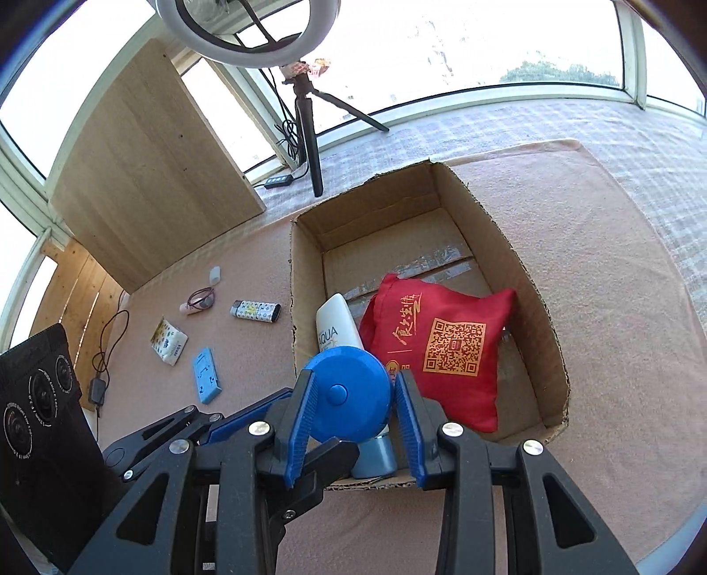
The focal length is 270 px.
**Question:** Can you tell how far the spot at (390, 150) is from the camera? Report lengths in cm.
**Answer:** Approx. 39.7 centimetres

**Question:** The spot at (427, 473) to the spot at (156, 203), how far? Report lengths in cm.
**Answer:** Approx. 59.9 centimetres

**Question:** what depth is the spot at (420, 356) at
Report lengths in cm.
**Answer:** Approx. 17.1 centimetres

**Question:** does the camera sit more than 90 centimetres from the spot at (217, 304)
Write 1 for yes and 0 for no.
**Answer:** 0

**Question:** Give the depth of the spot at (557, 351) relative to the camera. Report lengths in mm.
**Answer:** Approx. 128 millimetres

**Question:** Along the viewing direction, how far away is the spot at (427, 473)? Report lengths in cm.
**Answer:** Approx. 6.4 centimetres

